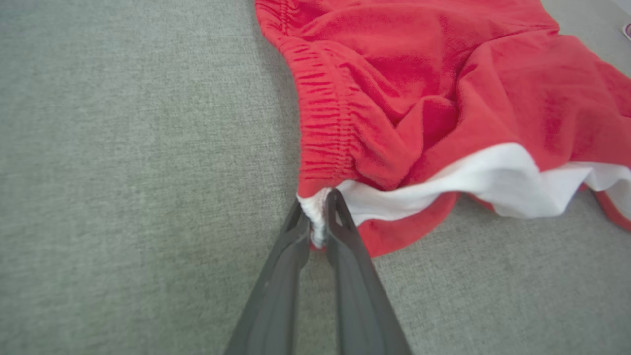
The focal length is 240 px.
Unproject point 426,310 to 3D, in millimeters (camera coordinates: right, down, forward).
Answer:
(44, 55, 92)

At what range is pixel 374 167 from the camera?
0.085 metres

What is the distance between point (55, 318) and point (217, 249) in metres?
0.055

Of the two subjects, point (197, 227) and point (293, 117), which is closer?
point (197, 227)

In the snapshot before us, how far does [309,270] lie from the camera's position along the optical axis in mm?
89

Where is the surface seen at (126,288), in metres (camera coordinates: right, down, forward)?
(-0.063, 0.040, 0.078)

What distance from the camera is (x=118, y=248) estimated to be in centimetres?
8.1

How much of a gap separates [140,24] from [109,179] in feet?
0.276

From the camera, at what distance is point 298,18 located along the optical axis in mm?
119

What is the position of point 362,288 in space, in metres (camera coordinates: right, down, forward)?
(0.012, 0.030, 0.060)

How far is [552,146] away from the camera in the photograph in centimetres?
10.5

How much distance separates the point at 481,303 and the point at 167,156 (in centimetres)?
14.2

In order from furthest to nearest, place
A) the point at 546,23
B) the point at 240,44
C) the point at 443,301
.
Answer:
the point at 546,23 > the point at 240,44 > the point at 443,301

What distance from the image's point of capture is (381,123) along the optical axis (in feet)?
0.268

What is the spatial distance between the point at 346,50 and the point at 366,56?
0.011 metres

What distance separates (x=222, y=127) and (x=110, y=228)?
5.5 centimetres

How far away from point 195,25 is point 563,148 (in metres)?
0.187

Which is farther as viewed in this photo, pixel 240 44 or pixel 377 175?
pixel 240 44

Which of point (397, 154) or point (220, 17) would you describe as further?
point (220, 17)

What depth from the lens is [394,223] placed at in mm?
92

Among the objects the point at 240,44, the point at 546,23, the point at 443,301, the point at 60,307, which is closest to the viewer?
the point at 60,307

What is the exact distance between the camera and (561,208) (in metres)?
0.091

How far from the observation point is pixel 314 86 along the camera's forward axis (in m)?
0.086
